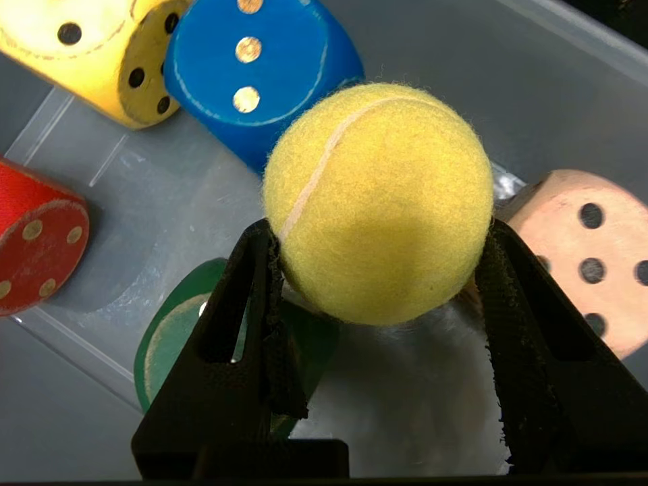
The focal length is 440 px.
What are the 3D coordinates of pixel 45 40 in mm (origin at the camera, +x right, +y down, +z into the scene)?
(-83, -61, 133)

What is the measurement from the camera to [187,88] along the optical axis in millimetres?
136

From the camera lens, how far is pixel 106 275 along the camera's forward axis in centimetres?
18.2

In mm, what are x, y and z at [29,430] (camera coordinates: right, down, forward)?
(-91, 58, 138)

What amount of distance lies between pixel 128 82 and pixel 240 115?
0.136ft

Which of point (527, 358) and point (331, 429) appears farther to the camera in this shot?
point (331, 429)

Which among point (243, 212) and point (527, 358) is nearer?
point (527, 358)

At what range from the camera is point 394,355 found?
0.580 feet

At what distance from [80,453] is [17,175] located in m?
0.090

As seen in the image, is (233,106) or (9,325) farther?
(9,325)

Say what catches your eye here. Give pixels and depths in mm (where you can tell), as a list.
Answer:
- clear box [577,102]
- green die [171,331]: 135 mm
- yellow-green tennis ball [376,202]
- yellow die [77,53]: 132 mm
- blue die [258,67]: 135 mm
- beige die [604,257]

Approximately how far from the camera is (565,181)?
5.82 inches

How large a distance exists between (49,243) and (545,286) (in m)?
0.156

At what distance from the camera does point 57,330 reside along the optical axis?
0.587ft

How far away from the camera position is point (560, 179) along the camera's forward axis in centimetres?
14.9

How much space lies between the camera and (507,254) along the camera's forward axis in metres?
0.094

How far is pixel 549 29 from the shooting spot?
109 millimetres
